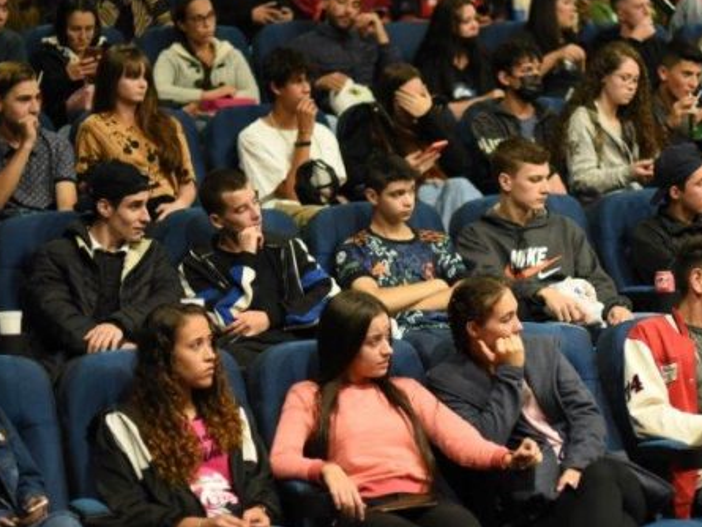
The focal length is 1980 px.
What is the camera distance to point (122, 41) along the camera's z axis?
7.66m

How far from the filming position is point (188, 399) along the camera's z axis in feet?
15.6

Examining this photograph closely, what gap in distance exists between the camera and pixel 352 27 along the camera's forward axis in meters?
7.89

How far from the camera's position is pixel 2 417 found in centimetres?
468

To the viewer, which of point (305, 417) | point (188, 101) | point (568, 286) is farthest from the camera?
point (188, 101)

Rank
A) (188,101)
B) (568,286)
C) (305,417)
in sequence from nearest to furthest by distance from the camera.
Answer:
(305,417), (568,286), (188,101)

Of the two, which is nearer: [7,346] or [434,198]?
[7,346]

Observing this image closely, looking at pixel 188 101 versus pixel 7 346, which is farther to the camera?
pixel 188 101

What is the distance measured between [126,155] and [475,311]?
1.76 m

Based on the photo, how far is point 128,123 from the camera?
6.42 metres

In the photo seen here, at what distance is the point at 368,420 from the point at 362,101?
2697mm

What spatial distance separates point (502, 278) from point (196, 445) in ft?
3.51

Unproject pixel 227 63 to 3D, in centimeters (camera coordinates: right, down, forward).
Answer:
(-47, -76, 756)

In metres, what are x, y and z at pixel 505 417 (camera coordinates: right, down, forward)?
(0.39, 0.39, 5.00)

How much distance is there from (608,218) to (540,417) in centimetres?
145

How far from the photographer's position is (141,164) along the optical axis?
636 centimetres

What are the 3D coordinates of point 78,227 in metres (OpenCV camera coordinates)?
(-0.74, -0.10, 5.40)

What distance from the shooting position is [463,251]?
19.4ft

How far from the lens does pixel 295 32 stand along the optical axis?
8.11 meters

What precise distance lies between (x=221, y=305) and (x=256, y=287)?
0.36 feet

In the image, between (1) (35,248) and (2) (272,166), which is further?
(2) (272,166)

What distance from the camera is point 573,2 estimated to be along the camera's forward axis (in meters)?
8.13

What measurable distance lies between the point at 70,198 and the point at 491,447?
1.89 meters
